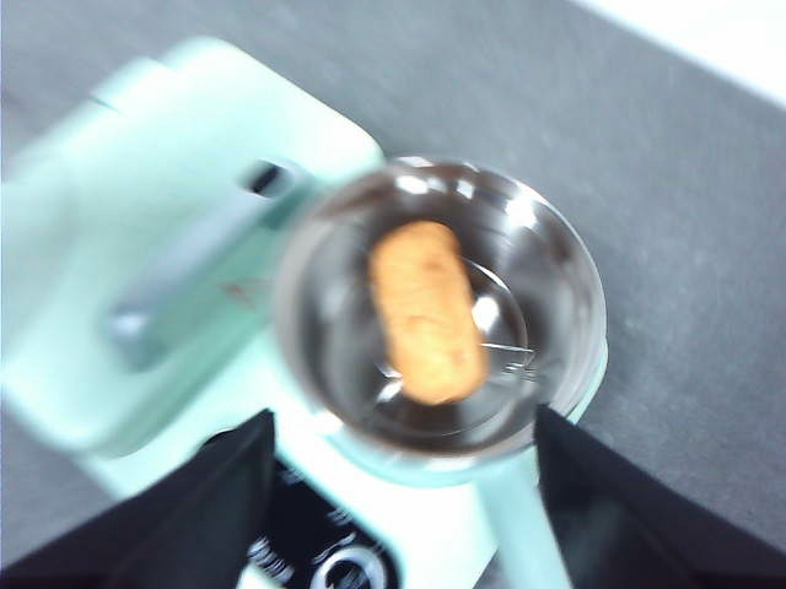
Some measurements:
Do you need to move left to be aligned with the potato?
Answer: No.
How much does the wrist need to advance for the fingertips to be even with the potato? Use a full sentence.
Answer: Moving straight along its axis, the tool tip reaches the level of the potato after 12.7 cm.
